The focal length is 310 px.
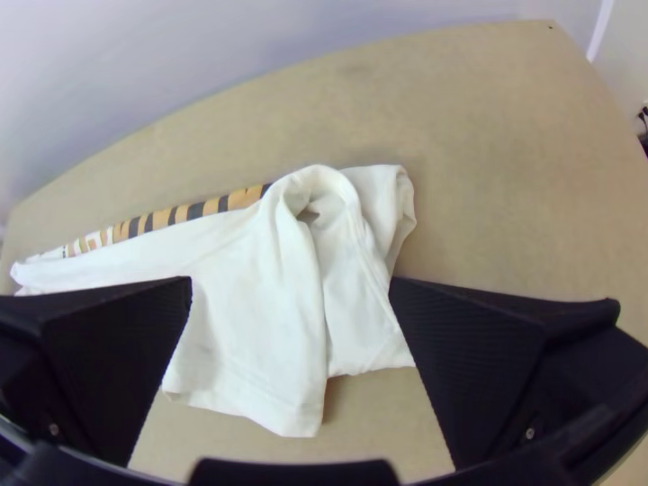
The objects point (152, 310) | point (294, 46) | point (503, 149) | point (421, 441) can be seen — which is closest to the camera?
point (152, 310)

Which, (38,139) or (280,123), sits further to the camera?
(38,139)

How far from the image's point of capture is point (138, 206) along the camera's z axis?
1.095 feet

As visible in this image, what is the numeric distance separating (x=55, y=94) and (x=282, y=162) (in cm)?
44.6

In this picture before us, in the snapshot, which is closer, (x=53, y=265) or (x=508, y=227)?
(x=508, y=227)

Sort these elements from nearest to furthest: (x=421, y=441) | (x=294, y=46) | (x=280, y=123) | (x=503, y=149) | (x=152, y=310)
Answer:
(x=152, y=310), (x=421, y=441), (x=503, y=149), (x=280, y=123), (x=294, y=46)

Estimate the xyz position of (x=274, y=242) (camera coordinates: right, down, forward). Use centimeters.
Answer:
(-3.7, 0.0, 22.7)

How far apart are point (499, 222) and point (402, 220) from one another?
3.29 inches

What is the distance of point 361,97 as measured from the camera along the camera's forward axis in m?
0.291

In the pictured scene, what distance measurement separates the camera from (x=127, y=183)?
13.90 inches

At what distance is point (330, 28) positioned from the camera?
35.0 centimetres

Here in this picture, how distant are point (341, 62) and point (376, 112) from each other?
90 millimetres

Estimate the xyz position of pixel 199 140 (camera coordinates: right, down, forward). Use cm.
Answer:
(-14.9, -12.1, 33.5)

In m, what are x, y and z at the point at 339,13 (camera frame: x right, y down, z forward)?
(0.028, -0.302, 0.329)

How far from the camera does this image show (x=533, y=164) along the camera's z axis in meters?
0.228

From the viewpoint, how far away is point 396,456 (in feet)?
0.654

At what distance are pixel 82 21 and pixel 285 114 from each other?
12.93 inches

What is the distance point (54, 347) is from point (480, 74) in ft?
1.208

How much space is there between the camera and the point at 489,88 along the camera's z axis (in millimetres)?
256

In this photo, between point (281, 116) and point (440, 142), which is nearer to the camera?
point (440, 142)

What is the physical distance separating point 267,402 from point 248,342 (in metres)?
0.052

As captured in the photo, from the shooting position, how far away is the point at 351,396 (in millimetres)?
223

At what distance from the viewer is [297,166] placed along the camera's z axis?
0.288m
